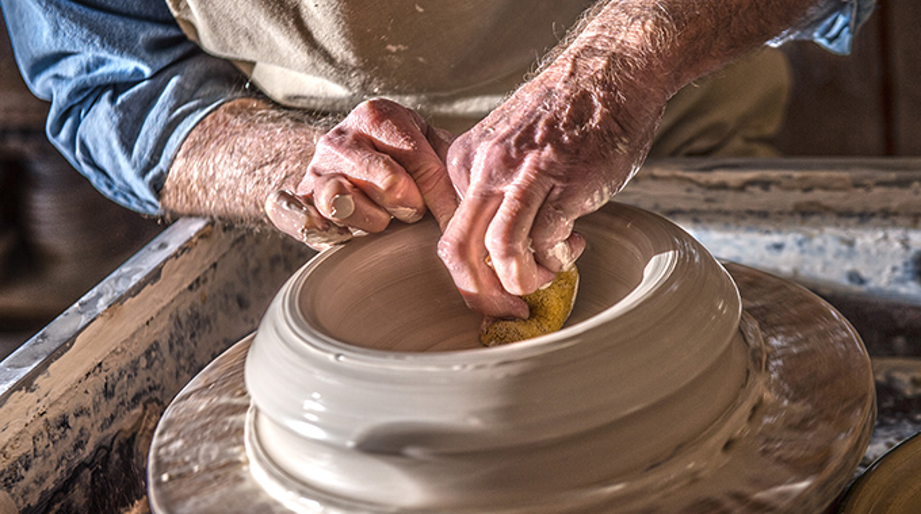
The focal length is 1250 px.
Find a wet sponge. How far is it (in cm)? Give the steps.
Pixel: (541, 313)
Opposite edges: (485, 345), (577, 286)
Apparent span = sqrt((577 - 485)**2 + (345 - 286)**2) = 109 px
Actual span ~ 6.5 cm
Depth = focal length * actual span / apparent span = 1250 * 6.5 / 109 = 74.5 cm
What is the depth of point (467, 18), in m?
0.973
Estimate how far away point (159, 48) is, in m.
1.060
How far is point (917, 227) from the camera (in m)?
0.931
